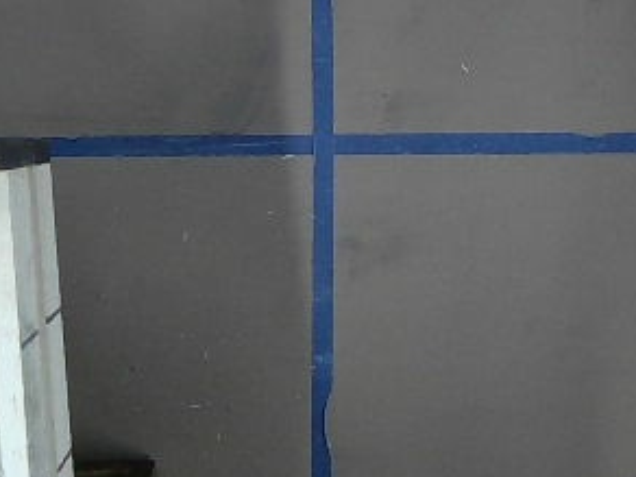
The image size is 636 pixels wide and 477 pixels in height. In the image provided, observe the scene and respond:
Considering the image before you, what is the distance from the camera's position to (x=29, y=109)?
0.463 metres

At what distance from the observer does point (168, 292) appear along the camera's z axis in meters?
0.484

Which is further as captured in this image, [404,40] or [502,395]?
[502,395]

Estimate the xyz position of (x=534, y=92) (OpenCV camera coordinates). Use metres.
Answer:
(0.100, -0.068, 0.473)

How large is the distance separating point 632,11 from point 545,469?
22.1 cm

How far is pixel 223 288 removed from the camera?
48.5 cm

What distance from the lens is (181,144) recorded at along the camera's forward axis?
0.470m

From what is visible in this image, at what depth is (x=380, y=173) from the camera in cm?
47.7

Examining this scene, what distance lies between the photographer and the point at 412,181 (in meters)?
0.479

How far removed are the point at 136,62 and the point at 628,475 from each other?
12.12 inches

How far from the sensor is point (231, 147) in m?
0.471

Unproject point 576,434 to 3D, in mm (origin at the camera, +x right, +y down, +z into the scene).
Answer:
(123, 93, 508)

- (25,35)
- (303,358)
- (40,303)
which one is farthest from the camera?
(303,358)

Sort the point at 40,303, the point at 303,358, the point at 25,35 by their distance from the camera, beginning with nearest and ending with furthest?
the point at 40,303 < the point at 25,35 < the point at 303,358

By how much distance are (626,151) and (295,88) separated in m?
0.156

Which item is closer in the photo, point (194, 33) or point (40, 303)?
point (40, 303)

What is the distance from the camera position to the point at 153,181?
0.473 metres

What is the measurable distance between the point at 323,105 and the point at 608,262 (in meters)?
0.153

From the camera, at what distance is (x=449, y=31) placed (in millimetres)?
465

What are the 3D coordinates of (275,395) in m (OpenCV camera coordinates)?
(-0.021, 0.075, 0.497)

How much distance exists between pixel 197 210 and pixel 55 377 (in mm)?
138

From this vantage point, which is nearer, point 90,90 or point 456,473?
point 90,90

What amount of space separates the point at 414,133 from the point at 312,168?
0.165ft
